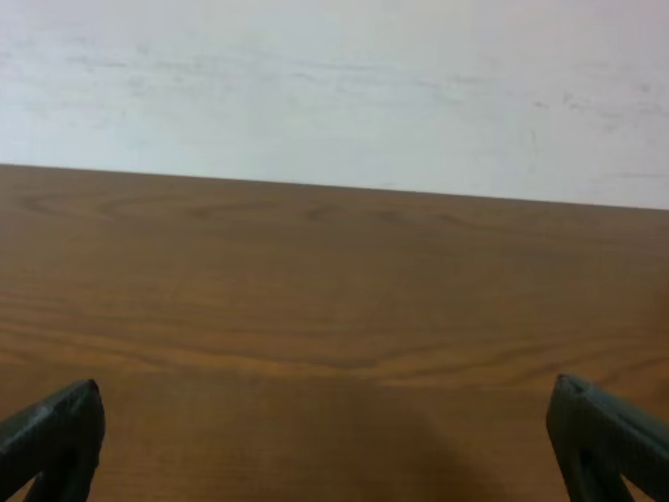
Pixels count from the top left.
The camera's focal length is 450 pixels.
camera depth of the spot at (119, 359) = 32cm
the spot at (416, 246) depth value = 50cm
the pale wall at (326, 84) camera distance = 56cm
